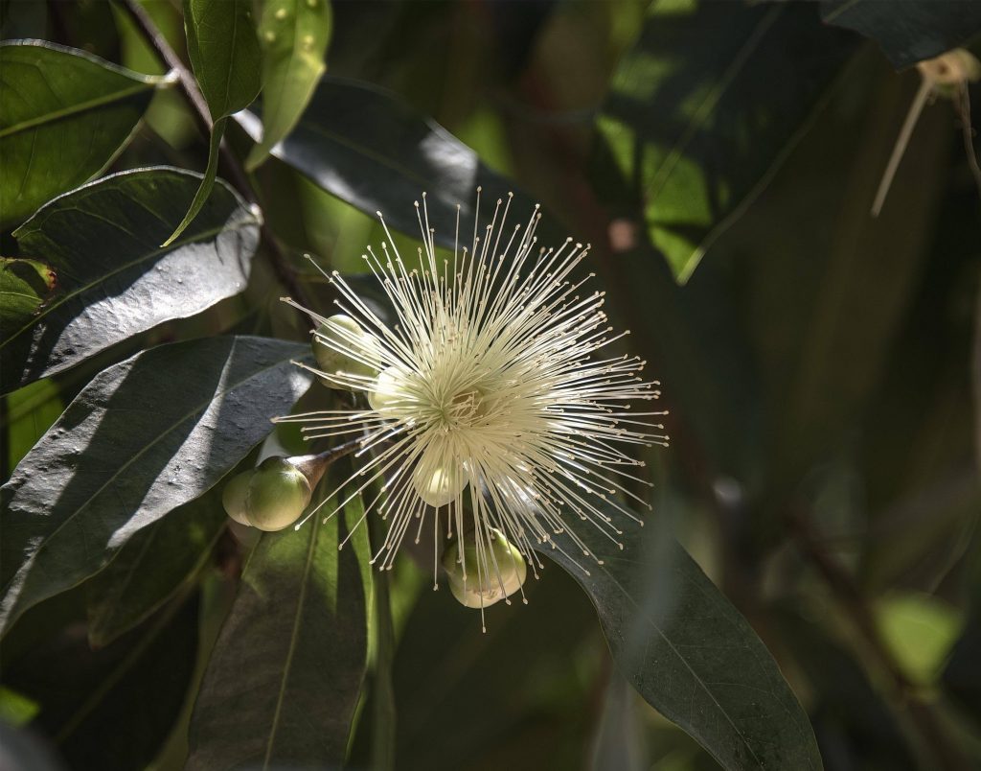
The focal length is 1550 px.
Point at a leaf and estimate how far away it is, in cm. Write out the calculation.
Pixel: (289, 653)
Endpoints: (248, 765), (349, 468)
Span in pixels = sqrt((349 - 248)^2 + (765 - 468)^2) = 314 px
Physical span: about 6.0 cm
Depth = focal length * physical span / span in pixels = 1550 * 6.0 / 314 = 29.6 cm
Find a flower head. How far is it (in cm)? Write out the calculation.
Pixel: (488, 393)
Endpoints: (381, 219), (570, 555)
Span in pixels = sqrt((570 - 381)^2 + (555 - 219)^2) = 386 px
Physical span: about 7.8 cm
Depth = focal length * physical span / span in pixels = 1550 * 7.8 / 386 = 31.3 cm
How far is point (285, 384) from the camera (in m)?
0.289
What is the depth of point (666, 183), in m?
0.352
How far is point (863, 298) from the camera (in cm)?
46.8
